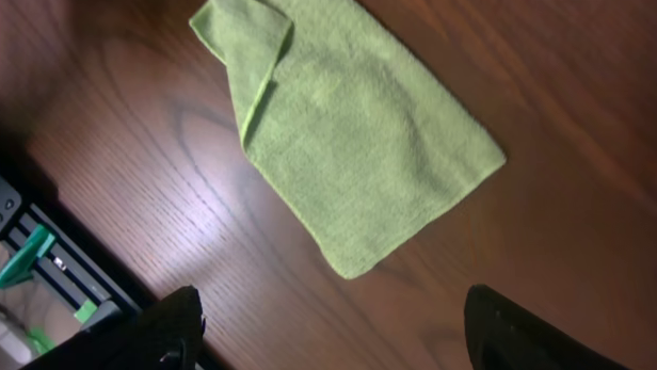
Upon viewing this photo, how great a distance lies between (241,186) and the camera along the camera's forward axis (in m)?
0.346

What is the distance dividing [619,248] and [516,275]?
0.091m

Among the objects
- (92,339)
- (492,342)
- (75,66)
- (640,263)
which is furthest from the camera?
(75,66)

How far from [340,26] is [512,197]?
0.224 metres

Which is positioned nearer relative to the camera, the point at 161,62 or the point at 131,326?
the point at 131,326

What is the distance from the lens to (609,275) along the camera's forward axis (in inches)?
12.25

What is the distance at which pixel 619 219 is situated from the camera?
0.307 m

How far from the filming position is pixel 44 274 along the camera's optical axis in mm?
357

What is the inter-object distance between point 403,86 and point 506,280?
8.06 inches

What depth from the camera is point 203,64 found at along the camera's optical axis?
0.341 m

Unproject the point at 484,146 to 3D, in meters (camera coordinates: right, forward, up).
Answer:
(0.141, 0.311, 0.035)

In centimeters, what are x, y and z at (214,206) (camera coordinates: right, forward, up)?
(-11.5, 35.0, -2.2)

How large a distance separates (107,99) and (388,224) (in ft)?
1.030

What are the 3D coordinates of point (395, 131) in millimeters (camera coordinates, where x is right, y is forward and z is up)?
(62, 321, 49)

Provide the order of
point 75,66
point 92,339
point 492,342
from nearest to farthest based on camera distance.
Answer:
point 92,339, point 492,342, point 75,66

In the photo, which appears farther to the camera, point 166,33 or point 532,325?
point 166,33

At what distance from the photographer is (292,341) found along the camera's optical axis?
35.1cm

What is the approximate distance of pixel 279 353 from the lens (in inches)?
13.92

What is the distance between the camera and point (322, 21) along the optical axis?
1.060 feet

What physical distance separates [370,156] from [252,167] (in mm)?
117

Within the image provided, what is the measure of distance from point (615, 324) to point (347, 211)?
26.6cm

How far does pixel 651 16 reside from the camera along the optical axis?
0.961 feet

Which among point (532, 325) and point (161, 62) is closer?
point (532, 325)
